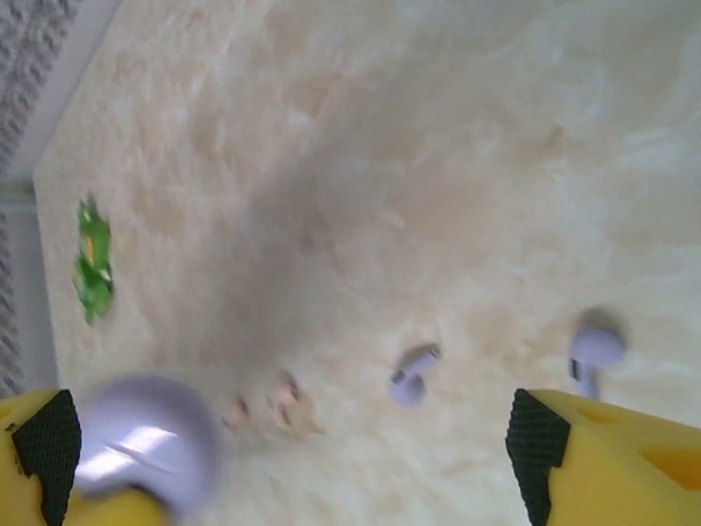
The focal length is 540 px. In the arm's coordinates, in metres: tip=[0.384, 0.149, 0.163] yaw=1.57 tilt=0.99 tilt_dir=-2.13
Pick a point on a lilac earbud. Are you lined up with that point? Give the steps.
Lilac earbud: pixel (595, 348)
Where the gripper would land if lowered vertically: (635, 316)
Gap right in the image ≈ -0.008 m
Gap up in the image ≈ -0.011 m
Image right, in the arm's axes = (cos(yaw), sin(yaw)) = (cos(1.57), sin(1.57)) = (0.001, 1.000)
Image up, in the arm's axes = (-sin(yaw), cos(yaw)) = (-1.000, 0.001)
Move = gap right * image right + gap up * image up = -0.008 * (0.001, 1.000) + (-0.011) * (-1.000, 0.001) = (0.011, -0.008) m
Goal = tip + move = (0.384, 0.149) + (0.011, -0.008) = (0.395, 0.141) m
Length of the move = sqrt(0.011^2 + (-0.008)^2) = 0.014 m
Lined up (within 0.02 m)? 0.014 < 0.02, so yes
